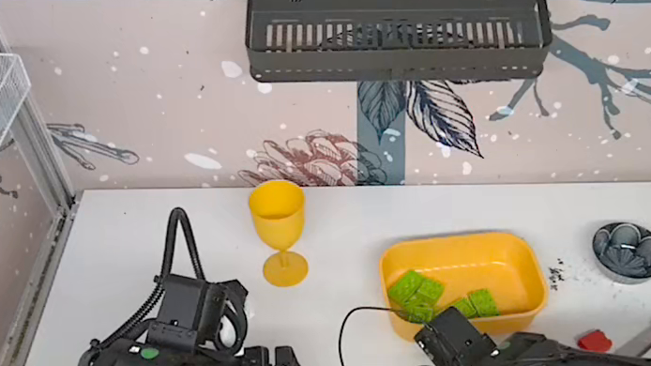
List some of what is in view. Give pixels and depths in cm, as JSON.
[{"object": "yellow plastic goblet", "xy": [277, 207], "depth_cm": 105.6}, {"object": "black hanging wire basket", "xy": [295, 34], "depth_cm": 97.2}, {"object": "dark grey round dish", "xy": [624, 250], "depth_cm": 113.3}]
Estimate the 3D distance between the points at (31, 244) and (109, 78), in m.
0.330
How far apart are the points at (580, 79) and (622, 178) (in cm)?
23.2
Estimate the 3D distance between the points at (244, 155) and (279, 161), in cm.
6.5
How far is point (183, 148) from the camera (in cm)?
124.0
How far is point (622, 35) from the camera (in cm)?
107.0
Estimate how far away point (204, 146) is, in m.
1.234
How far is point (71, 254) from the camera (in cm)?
120.2
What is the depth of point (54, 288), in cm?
112.4
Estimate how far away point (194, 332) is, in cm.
66.2
